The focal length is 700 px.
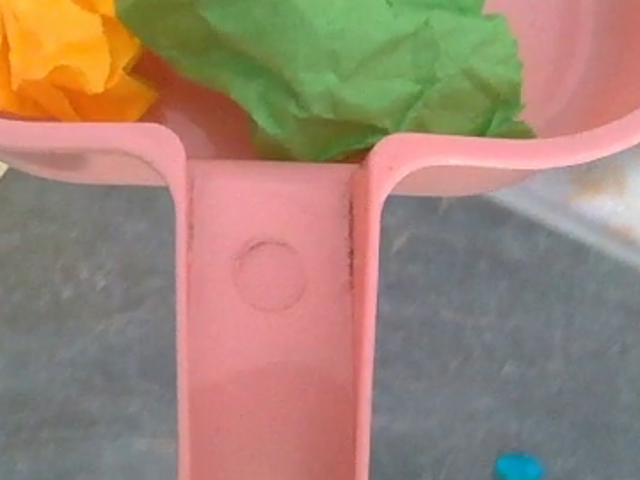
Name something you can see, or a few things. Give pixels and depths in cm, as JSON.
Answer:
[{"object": "pink dustpan", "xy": [271, 393], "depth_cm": 8.8}]

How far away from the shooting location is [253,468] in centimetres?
8.7

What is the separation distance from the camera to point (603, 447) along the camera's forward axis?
0.599m

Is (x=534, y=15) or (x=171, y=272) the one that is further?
(x=171, y=272)

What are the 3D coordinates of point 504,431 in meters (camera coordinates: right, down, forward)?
(0.148, 0.155, 0.566)

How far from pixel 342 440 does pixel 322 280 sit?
21 millimetres

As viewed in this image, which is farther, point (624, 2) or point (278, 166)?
point (624, 2)

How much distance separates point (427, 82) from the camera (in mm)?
122

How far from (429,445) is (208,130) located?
1.501 ft

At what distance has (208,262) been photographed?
0.293 feet

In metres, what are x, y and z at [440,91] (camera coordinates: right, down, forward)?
(0.020, -0.025, 0.122)

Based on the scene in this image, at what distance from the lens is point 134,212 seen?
51.4cm

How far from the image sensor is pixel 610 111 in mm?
113

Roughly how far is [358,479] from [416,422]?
1.554ft

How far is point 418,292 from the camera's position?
23.09 inches

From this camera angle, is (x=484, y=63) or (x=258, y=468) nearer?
(x=258, y=468)

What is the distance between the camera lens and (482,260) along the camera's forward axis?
62.7 centimetres
